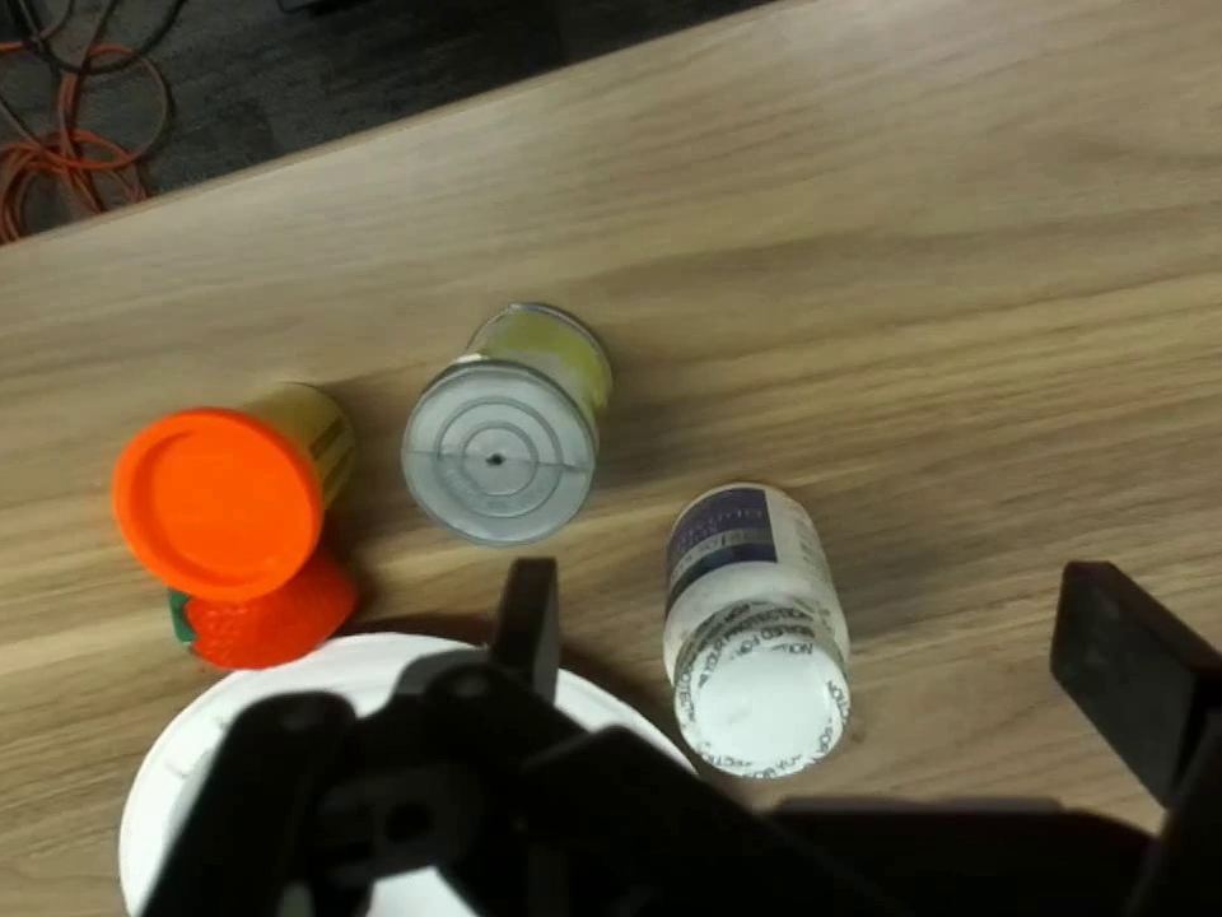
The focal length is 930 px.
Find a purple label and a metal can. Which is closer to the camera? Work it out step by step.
Purple label: pixel (733, 548), depth ≈ 24.0 cm
Metal can: pixel (499, 454), depth ≈ 21.5 cm
Comparison: 21.5 < 24.0
Closer: metal can
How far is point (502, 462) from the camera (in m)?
0.216
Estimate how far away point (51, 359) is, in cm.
28.2
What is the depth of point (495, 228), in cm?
26.1
